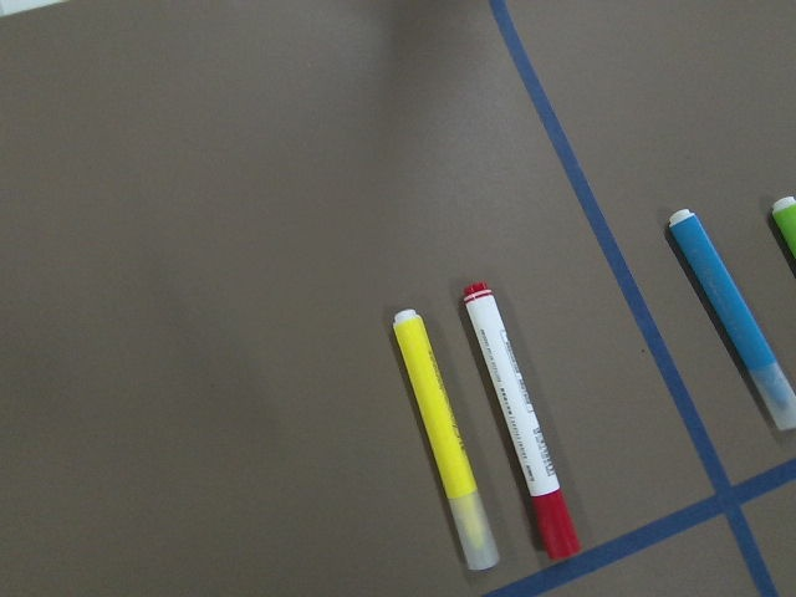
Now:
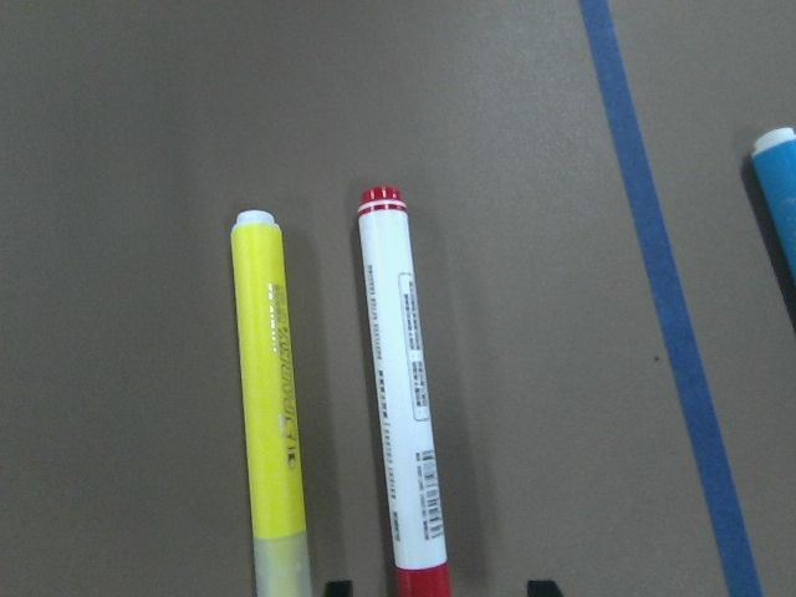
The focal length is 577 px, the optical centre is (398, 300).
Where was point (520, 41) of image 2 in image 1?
[521, 151]
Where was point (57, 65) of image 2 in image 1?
[184, 132]
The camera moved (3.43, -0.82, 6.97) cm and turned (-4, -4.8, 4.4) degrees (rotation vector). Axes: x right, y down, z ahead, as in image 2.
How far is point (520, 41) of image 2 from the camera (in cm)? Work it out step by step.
Match in image 1: (521, 151)
Lens distortion: small
Without the rotation = (521, 151) rotated by (4, 4.8, -4.4) degrees = (562, 92)
Parallax in y = 92 - 41 = 51 px
Pixels from centre = 92 - 300 = -208 px
Depth = (focal length * move down - pixels from centre * move ahead) / parallax = (577 * (-0.82) - (-208) * 6.97) / 51 = (-473.14 - (-1449.76)) / 51 = 976.62 / 51 = 19.1 cm
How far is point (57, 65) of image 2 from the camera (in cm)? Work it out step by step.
Match in image 1: (184, 132)
Lens distortion: small
Without the rotation = (184, 132) rotated by (4, 4.8, -4.4) degrees = (220, 108)
Parallax in x = 220 - 57 = 163 px
Pixels from centre = 220 - 398 = -178 px
Depth = (focal length * move right - pixels from centre * move ahead) / parallax = (577 * 3.43 - (-178) * 6.97) / 163 = (1979.11 - (-1240.66)) / 163 = 3219.77 / 163 = 19.8 cm
